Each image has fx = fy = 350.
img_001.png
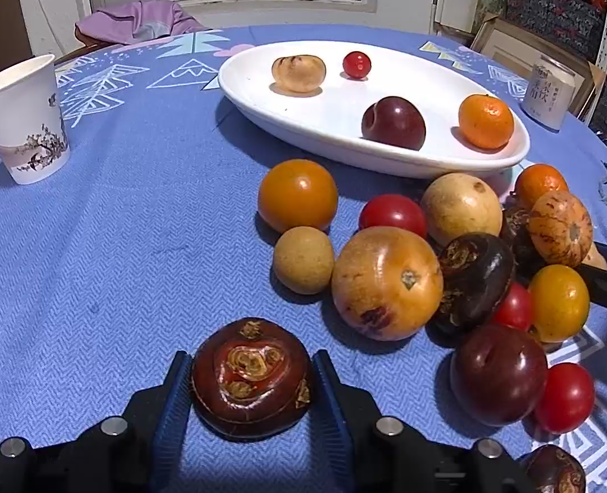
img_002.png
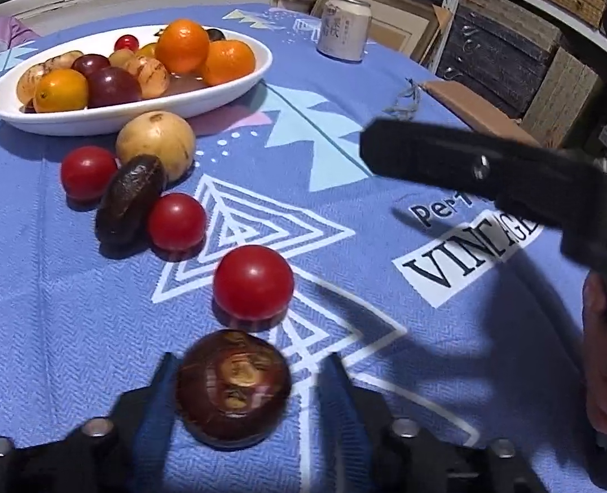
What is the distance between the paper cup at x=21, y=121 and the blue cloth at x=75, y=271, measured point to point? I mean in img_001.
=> 123 mm
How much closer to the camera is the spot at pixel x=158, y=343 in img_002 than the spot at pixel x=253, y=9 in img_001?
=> 991 mm
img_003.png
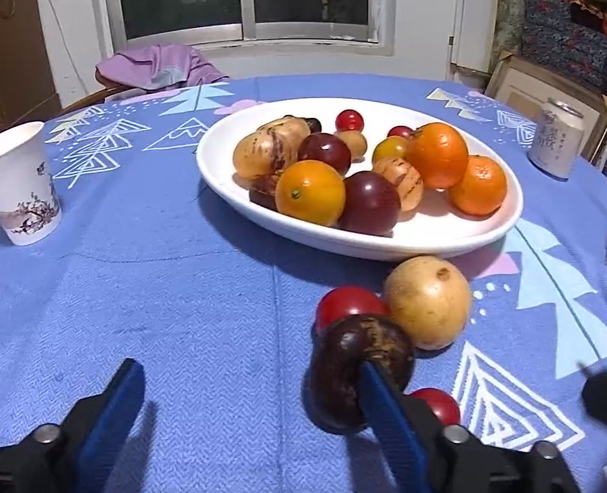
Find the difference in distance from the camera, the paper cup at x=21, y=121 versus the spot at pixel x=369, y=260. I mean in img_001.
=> 40 mm
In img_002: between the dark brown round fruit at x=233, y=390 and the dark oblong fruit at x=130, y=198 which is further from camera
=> The dark oblong fruit
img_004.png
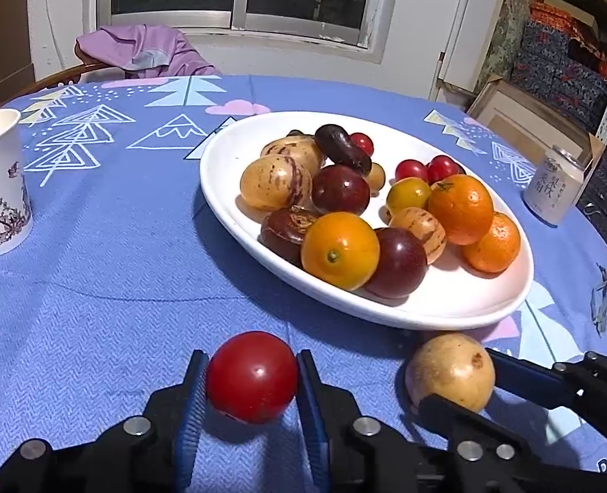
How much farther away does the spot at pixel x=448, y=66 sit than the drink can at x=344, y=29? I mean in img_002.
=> 746 mm
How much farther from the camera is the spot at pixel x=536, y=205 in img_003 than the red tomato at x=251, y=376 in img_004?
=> 187 mm
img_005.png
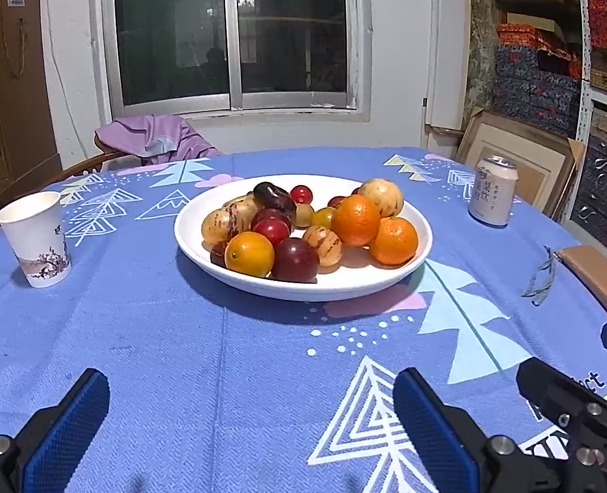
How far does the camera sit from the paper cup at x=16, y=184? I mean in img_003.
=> 181 mm
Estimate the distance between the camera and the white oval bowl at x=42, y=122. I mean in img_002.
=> 159 mm
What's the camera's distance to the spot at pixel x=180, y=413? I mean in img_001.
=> 90 mm
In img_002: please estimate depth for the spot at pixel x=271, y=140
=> 239 mm
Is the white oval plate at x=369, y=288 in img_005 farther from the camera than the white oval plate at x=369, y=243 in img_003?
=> Yes
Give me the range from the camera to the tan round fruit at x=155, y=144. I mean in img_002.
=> 165 mm
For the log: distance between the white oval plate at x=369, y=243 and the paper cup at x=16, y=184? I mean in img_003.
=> 236 mm
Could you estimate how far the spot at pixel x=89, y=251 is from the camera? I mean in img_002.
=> 145 mm
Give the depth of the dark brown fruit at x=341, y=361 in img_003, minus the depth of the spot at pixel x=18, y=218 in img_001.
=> -48 mm
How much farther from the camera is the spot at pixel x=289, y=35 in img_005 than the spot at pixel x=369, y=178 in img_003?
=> 1173 mm
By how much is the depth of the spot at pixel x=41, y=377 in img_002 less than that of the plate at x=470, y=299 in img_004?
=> 114 mm
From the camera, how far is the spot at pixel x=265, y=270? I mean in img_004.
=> 203 mm
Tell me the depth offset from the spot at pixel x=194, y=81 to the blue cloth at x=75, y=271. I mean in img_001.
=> -178 mm
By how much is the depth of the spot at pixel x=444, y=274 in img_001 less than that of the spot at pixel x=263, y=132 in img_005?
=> 1289 mm
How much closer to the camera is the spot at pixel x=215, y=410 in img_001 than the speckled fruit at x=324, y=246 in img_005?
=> 196 mm
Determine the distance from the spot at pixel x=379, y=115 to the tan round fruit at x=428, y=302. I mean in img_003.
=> 265 mm
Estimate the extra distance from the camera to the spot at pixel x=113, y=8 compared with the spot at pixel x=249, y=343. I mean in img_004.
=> 887 mm
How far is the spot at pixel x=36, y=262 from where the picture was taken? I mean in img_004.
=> 167 mm
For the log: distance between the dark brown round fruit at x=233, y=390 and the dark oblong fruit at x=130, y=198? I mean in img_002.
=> 89 mm
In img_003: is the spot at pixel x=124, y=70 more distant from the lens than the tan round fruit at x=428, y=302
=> Yes
